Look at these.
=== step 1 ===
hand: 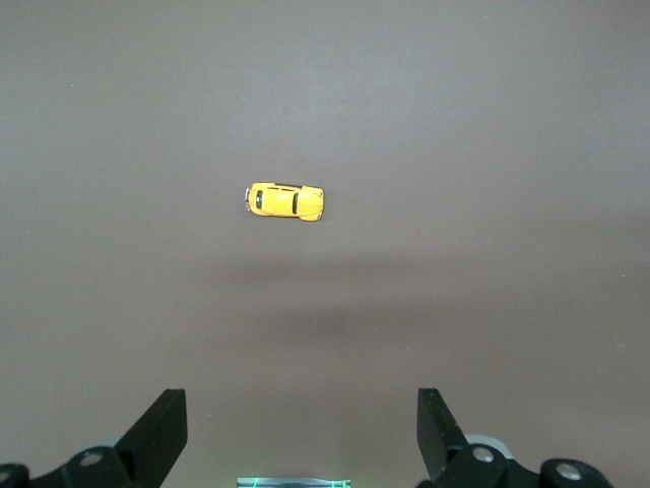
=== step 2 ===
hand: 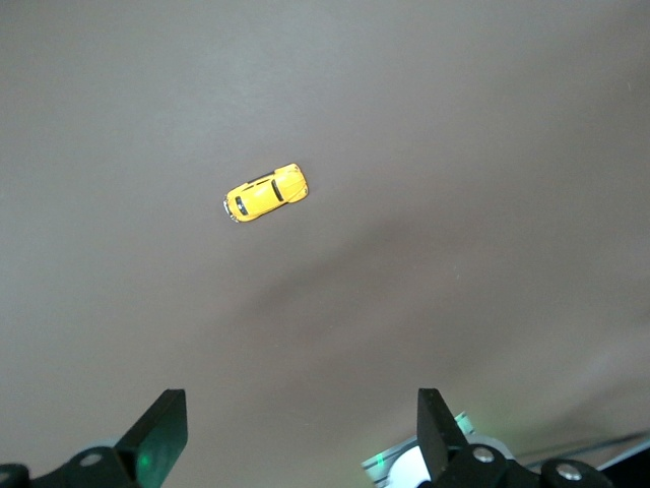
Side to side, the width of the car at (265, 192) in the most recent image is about 2 inches.
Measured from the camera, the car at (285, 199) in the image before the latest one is 21 inches away.
